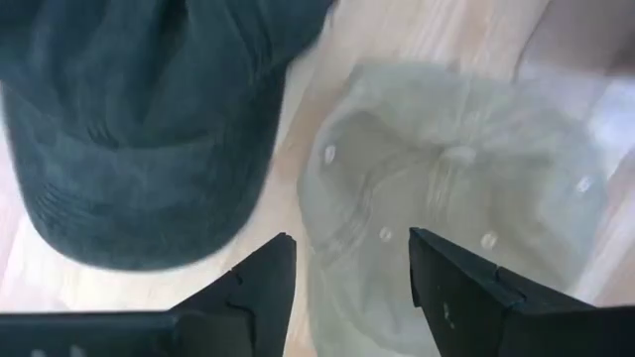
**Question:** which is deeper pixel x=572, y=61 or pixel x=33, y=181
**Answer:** pixel x=572, y=61

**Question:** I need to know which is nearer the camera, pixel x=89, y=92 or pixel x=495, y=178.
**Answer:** pixel x=89, y=92

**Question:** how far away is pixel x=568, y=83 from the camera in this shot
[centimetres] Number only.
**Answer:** 22.8

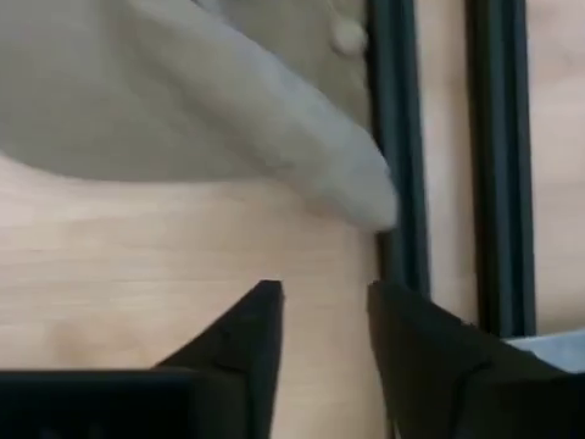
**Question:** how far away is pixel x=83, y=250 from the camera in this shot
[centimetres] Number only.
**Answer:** 18.7

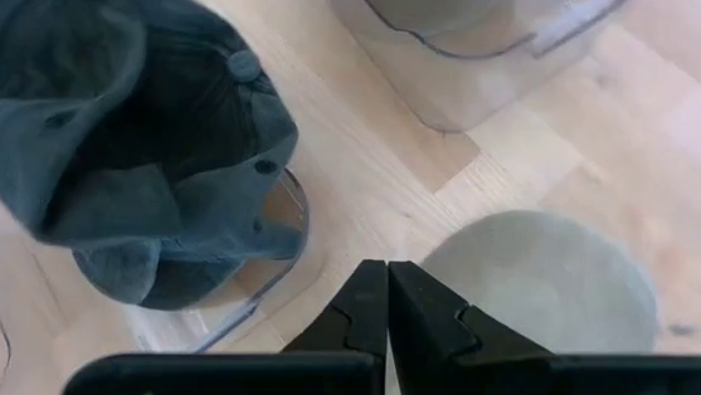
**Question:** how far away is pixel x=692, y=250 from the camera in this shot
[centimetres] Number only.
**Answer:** 25.2

